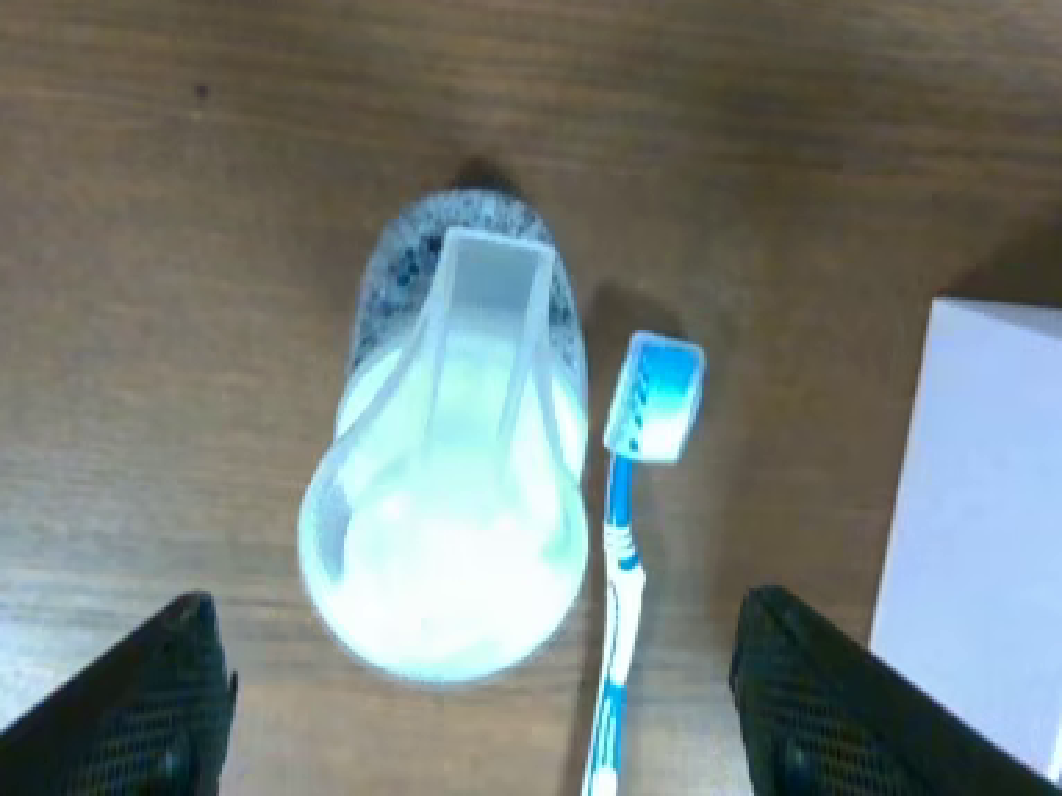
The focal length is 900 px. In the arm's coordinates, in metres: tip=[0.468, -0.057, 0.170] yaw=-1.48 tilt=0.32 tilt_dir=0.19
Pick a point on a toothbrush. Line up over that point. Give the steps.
Toothbrush: pixel (658, 392)
Going straight down, the gripper lands at: (508, 351)
Gap right in the image ≈ 0.043 m
Gap up in the image ≈ -0.010 m
Image right, in the arm's axes = (cos(yaw), sin(yaw)) = (cos(-1.48), sin(-1.48)) = (0.091, -0.996)
Image up, in the arm's axes = (-sin(yaw), cos(yaw)) = (0.996, 0.091)
Move = gap right · image right + gap up · image up = 0.043 · (0.091, -0.996) + (-0.010) · (0.996, 0.091) = (-0.006, -0.044) m
Goal = tip + move = (0.468, -0.057) + (-0.006, -0.044) = (0.462, -0.101) m
Distance to move = √((-0.006)² + (-0.044)²) = 0.044 m
Lined up before the move (within 0.02 m)? 0.044 ≥ 0.02, so no
